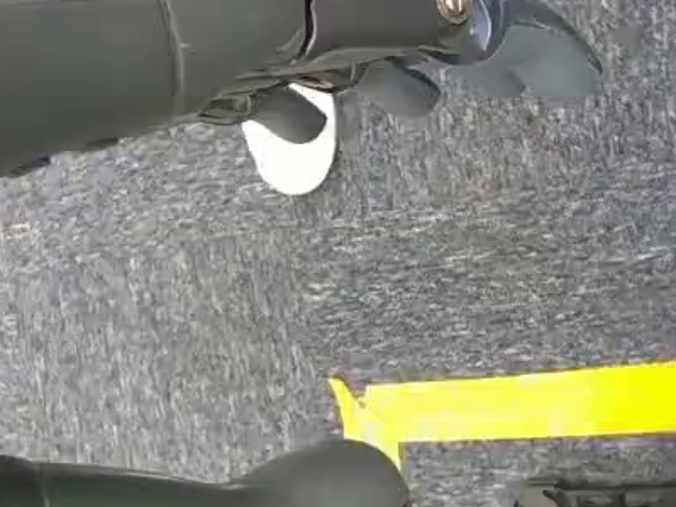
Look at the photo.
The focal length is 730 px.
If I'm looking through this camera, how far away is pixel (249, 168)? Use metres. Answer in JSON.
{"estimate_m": 0.81}
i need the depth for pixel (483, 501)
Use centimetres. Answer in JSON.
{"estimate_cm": 68}
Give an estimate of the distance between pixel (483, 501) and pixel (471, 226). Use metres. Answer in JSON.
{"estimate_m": 0.26}
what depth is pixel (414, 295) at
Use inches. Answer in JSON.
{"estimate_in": 28}
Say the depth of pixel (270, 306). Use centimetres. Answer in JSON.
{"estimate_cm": 81}
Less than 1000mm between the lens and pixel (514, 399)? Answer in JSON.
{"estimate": true}
